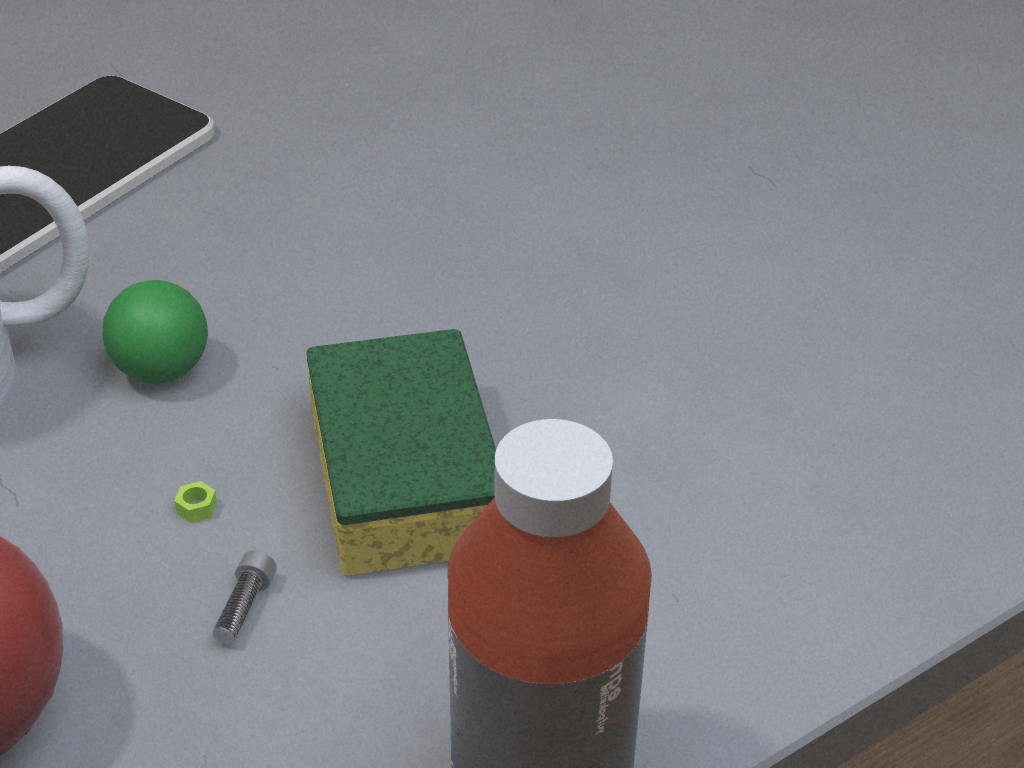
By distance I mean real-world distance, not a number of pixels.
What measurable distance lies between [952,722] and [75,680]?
1033 mm

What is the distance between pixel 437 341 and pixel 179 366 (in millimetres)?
100

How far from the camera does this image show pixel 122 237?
728 millimetres

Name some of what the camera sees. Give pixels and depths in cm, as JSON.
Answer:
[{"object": "bottle", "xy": [547, 611], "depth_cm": 43.2}, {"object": "bolt", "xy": [244, 593], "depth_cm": 56.2}]

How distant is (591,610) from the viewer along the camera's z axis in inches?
17.10

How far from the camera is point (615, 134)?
794mm

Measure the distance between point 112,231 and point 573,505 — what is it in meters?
0.378

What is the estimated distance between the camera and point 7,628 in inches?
19.14

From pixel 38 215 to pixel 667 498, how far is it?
0.306 meters

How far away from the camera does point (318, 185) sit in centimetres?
75.9

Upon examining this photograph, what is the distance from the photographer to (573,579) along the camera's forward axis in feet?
1.414

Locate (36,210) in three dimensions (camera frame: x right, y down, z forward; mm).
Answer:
(-206, -75, 728)

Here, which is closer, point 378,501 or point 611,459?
point 611,459

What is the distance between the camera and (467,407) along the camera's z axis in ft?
1.969

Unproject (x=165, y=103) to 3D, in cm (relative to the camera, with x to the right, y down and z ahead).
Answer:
(-16.4, -13.2, 79.5)

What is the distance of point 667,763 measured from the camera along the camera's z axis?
0.524m

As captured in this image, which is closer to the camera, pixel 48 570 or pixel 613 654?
pixel 613 654

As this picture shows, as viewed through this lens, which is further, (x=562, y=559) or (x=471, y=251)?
(x=471, y=251)
